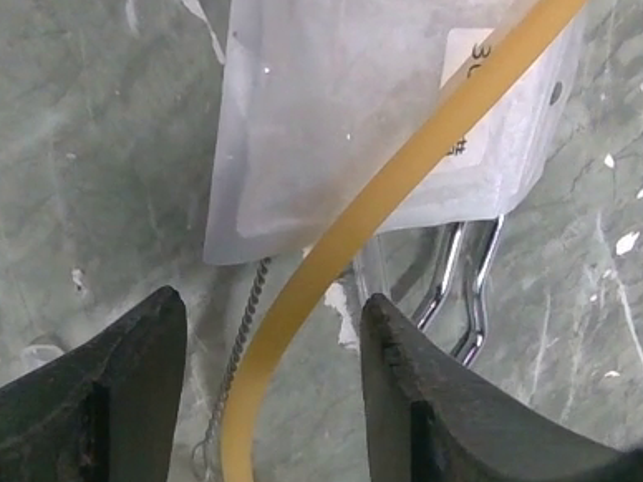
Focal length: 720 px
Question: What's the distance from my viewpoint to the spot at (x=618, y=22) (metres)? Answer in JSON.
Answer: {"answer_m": 0.178}

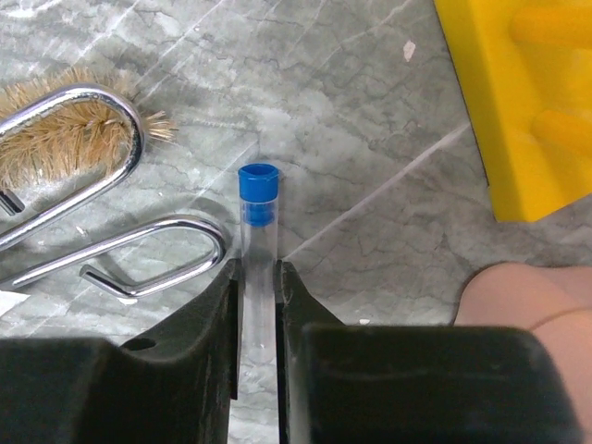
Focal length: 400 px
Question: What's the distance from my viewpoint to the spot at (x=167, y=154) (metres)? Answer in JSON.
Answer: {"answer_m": 0.127}

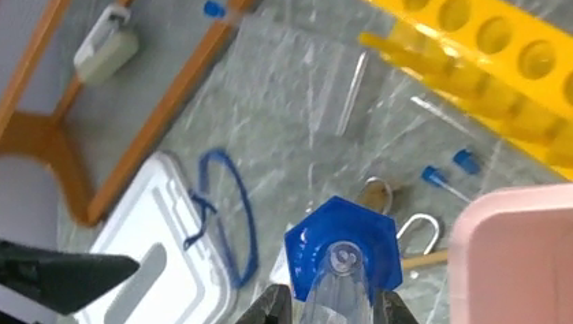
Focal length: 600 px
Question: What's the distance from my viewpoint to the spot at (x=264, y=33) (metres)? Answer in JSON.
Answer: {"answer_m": 0.616}

